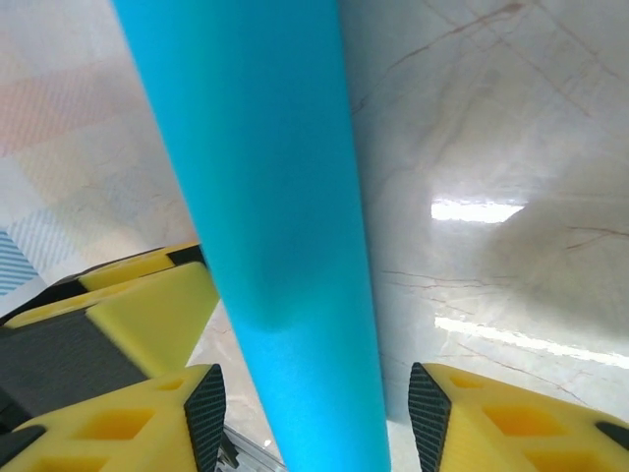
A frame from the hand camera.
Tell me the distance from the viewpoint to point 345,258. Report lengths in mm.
101 millimetres.

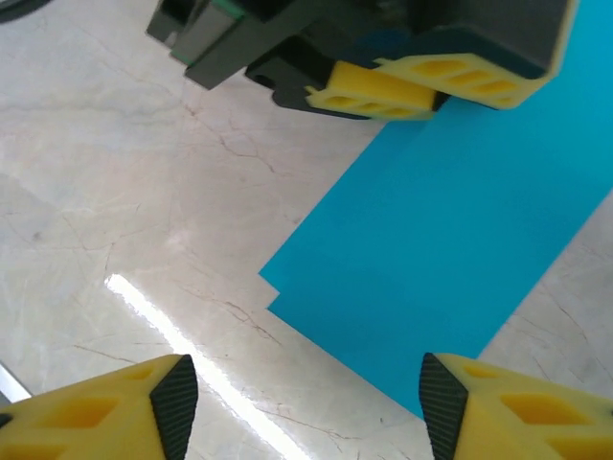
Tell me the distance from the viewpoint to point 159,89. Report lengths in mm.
193 millimetres.

